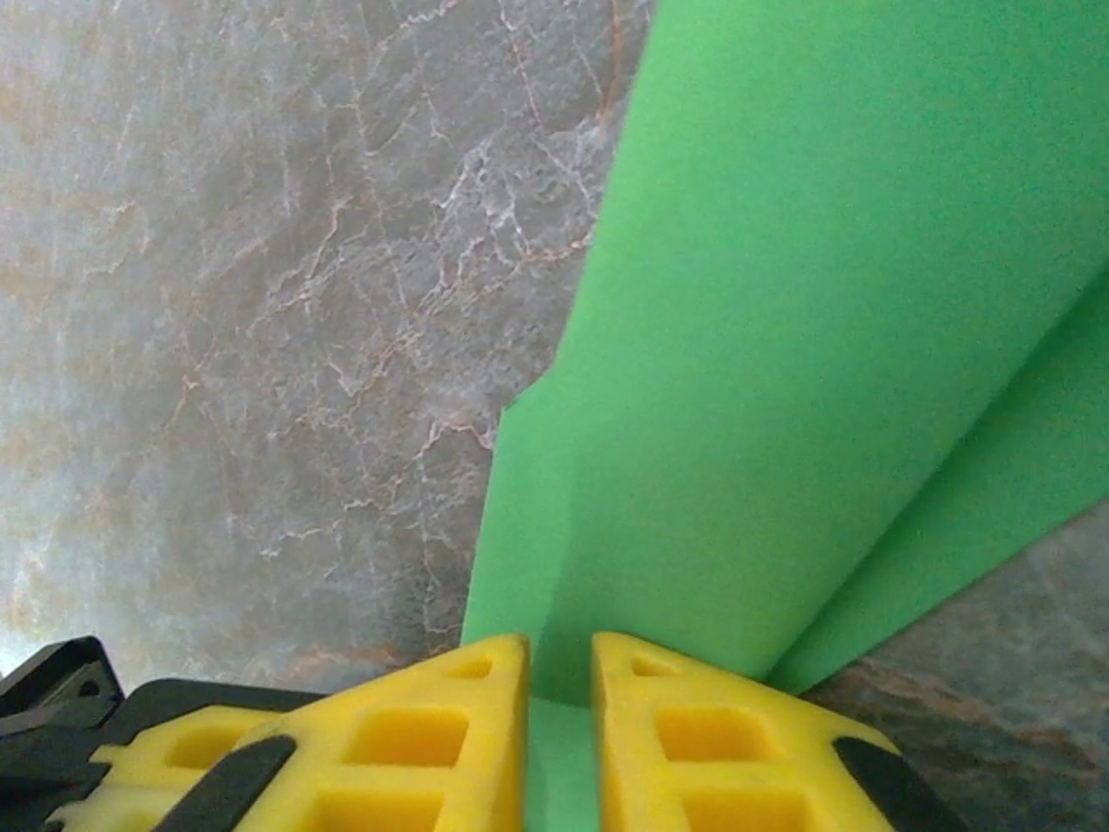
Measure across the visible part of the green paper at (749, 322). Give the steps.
Actual size ≈ 5.1 cm
Edge pixels: (589, 261), (983, 411)
Size in pixels = √((983 - 589)² + (411 - 261)²) = 422 px
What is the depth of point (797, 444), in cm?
7.2
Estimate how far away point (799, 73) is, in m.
0.069
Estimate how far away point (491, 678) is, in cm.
7.7
